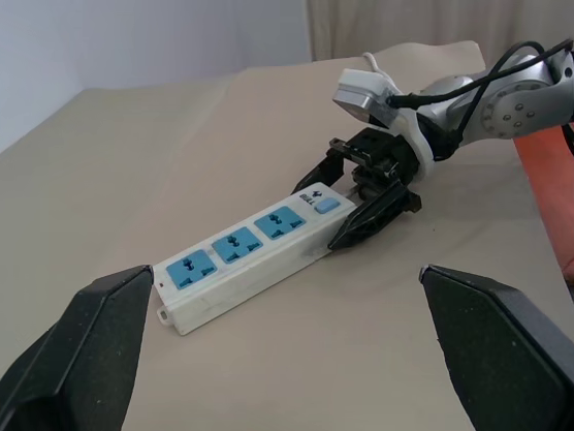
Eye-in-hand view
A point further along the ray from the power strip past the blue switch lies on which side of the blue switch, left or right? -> right
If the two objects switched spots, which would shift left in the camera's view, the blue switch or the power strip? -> the blue switch
